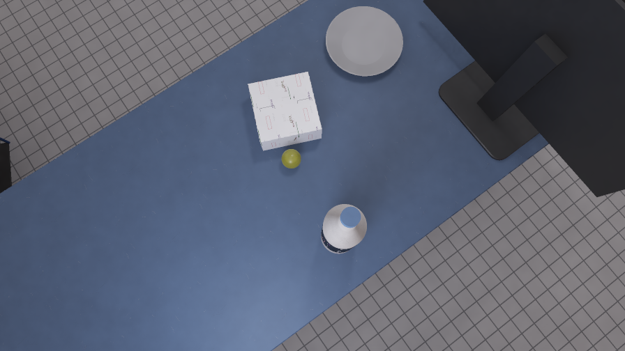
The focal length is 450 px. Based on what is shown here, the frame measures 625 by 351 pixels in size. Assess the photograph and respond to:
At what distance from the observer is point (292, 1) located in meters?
1.833

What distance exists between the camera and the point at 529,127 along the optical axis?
1.000 metres

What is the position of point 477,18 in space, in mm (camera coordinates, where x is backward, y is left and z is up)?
(-878, -325, 310)

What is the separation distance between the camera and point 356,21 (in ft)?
3.477

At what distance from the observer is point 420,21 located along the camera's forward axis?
107.1 centimetres

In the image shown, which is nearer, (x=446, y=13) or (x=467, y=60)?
(x=446, y=13)

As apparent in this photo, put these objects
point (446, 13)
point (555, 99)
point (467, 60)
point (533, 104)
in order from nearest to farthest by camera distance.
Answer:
point (555, 99) < point (533, 104) < point (446, 13) < point (467, 60)

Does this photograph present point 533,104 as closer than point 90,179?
Yes

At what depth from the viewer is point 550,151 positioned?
1690mm

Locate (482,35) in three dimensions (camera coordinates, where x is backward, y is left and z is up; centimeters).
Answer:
(-89.7, -34.2, 28.2)

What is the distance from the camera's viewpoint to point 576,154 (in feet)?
2.861

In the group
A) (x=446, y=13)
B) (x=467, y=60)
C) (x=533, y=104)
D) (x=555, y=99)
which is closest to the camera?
(x=555, y=99)

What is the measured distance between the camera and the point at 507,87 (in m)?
0.884

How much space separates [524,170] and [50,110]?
5.981 ft

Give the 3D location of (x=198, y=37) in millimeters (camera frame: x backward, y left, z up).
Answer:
(-1794, 459, 558)

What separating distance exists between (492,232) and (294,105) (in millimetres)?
1027

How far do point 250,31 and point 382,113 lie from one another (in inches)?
38.96

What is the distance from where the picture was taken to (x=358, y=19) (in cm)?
106.0

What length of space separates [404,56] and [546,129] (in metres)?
0.352

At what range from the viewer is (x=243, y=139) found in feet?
3.285

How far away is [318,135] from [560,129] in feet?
1.585

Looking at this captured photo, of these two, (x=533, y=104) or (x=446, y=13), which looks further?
(x=446, y=13)

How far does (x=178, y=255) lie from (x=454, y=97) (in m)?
0.703
